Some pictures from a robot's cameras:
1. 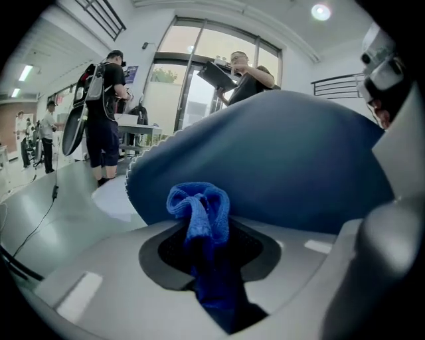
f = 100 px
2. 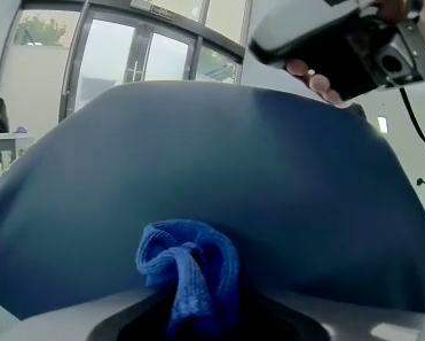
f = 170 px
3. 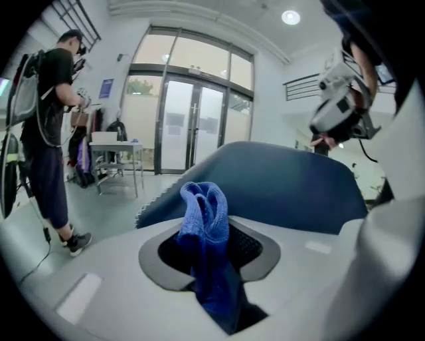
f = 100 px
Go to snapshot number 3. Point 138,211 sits 1.00 meters from the camera.
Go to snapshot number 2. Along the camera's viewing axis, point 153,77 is 2.32 meters out.
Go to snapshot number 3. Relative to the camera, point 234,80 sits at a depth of 2.41 meters.
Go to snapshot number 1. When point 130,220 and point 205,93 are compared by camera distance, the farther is point 205,93.
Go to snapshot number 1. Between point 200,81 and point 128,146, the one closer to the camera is point 128,146.
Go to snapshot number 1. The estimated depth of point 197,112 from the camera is 2.18 meters.
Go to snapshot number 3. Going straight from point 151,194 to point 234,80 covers 3.66 meters.
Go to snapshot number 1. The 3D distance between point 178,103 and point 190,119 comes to 0.49 meters.
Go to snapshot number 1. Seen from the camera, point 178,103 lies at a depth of 2.02 meters.
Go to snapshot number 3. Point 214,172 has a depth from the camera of 0.16 meters.
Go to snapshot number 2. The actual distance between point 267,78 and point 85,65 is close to 2.76 meters.
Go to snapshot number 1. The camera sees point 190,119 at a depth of 2.21 meters.
